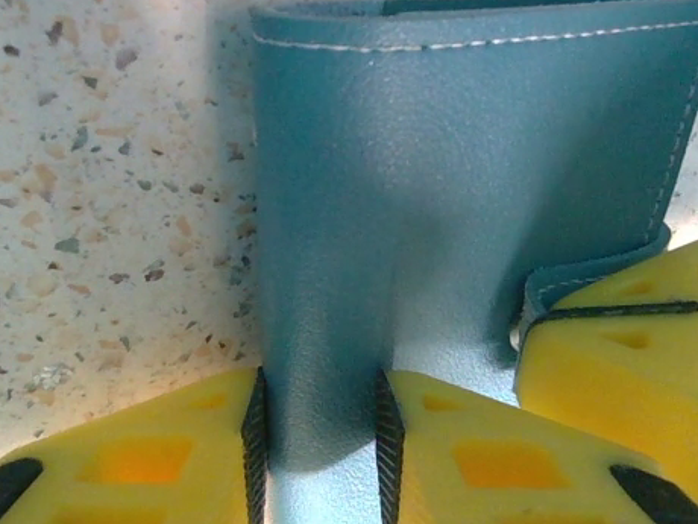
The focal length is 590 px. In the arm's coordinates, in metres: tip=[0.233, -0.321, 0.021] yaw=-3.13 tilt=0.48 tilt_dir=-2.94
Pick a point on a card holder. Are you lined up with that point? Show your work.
Card holder: at (469, 154)
Where the gripper would land: (323, 400)
Gap right in the image ≈ 0.018 m
Gap up in the image ≈ 0.041 m
Image right, in the arm's axes = (cos(yaw), sin(yaw)) = (cos(-3.13), sin(-3.13)) = (-1.000, -0.012)
Image up, in the arm's axes = (-sin(yaw), cos(yaw)) = (0.012, -1.000)
Move = gap right × image right + gap up × image up = 0.018 × (-1.000, -0.012) + 0.041 × (0.012, -1.000) = (-0.018, -0.041) m
Goal = tip + move = (0.233, -0.321) + (-0.018, -0.041) = (0.215, -0.362) m
Length of the move = √((-0.018)² + (-0.041)²) = 0.045 m
Lined up (within 0.02 m)? 0.045 ≥ 0.02, so no
